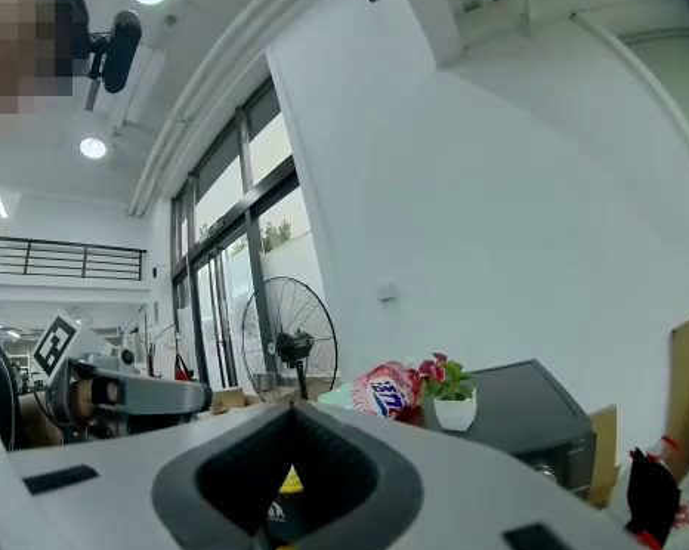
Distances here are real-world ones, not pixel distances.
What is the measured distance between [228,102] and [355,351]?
375.4 centimetres

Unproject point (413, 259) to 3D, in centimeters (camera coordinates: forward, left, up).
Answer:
(115.3, -34.9, 8.0)

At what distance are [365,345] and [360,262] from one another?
46.6 cm

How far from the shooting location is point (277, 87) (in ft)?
6.141

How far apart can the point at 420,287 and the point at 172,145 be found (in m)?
4.353

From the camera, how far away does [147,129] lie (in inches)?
101.63

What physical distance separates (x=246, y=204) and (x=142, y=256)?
3.456 m

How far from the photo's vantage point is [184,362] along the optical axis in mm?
2441

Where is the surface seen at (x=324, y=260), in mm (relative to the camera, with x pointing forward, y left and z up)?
(1387, 122, 88)

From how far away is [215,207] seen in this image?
285.0 centimetres

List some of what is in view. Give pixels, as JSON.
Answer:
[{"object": "machine", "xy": [546, 414]}]

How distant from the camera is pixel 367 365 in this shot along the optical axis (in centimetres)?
120.2

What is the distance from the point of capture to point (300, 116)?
1650 mm

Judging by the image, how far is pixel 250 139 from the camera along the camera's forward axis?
256.7cm

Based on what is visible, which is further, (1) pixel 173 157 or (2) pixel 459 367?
(1) pixel 173 157

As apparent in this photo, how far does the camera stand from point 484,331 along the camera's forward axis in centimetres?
95.6

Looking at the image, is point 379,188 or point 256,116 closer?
point 379,188
